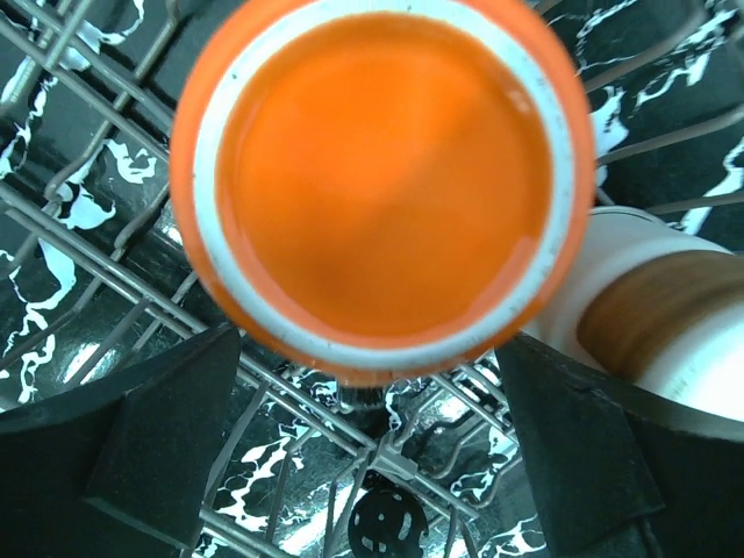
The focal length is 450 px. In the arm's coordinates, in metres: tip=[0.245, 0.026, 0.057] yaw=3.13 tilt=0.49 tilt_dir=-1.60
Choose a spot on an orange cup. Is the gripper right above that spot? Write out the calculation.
Orange cup: pixel (378, 174)
Spot straight below the gripper: (368, 286)
Error right in the picture: about 0.002 m
Error up in the picture: about 0.060 m
Picture right, in the arm's axes = (cos(yaw), sin(yaw)) = (cos(3.13), sin(3.13)) = (-1.000, 0.012)
Picture up, in the arm's axes = (-sin(yaw), cos(yaw)) = (-0.012, -1.000)
Move = error right * picture right + error up * picture up = 0.002 * (-1.000, 0.012) + 0.060 * (-0.012, -1.000) = (-0.003, -0.060) m
Target = tip + move = (0.245, 0.026) + (-0.003, -0.060) = (0.242, -0.034) m
Length of the move = sqrt((-0.003)^2 + (-0.060)^2) = 0.060 m
Lined up (within 0.02 m)? 0.060 >= 0.02, so no
